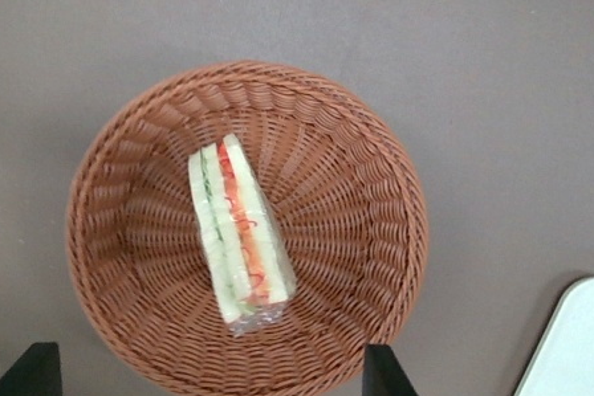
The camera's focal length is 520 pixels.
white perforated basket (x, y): not visible
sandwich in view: 1
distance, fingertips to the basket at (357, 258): 314 mm
